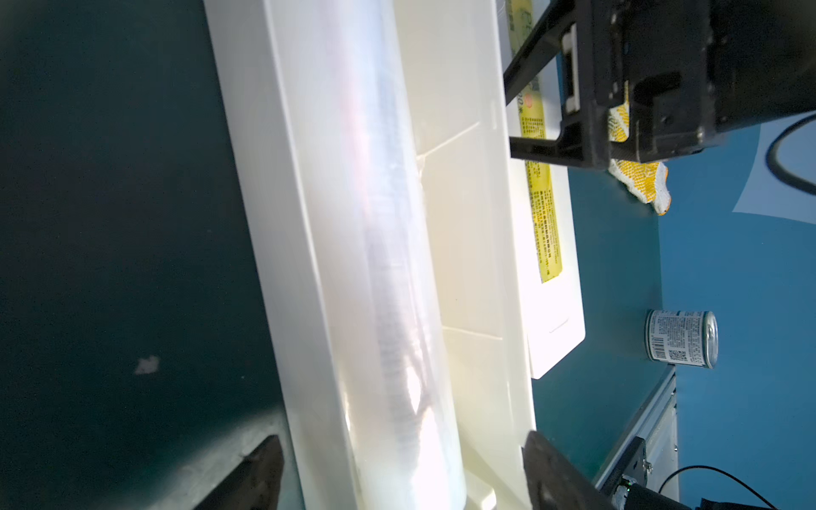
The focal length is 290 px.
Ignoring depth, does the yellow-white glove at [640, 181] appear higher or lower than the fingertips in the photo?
Higher.
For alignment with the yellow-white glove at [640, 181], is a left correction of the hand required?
No.
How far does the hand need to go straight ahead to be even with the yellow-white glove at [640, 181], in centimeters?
31.1 cm.
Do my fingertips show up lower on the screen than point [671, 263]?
Yes.
